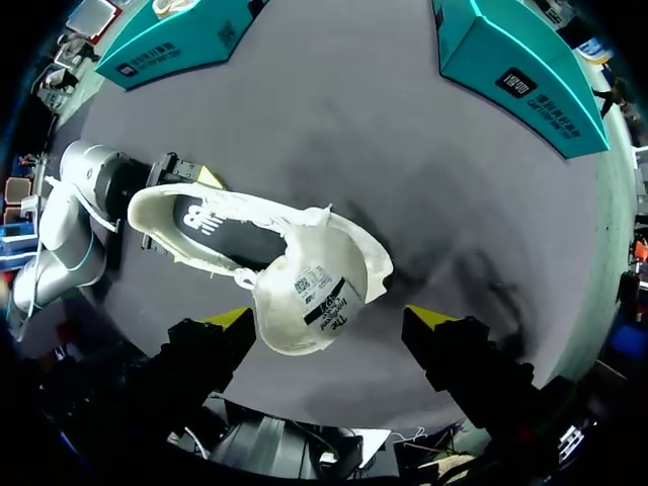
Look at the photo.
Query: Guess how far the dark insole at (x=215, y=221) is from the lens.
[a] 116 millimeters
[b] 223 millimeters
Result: [b] 223 millimeters
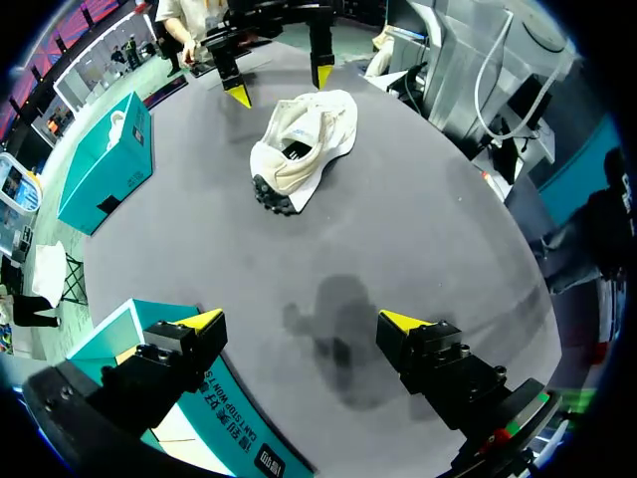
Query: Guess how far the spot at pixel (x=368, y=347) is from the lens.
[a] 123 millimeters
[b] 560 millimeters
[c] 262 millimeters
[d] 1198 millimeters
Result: [c] 262 millimeters
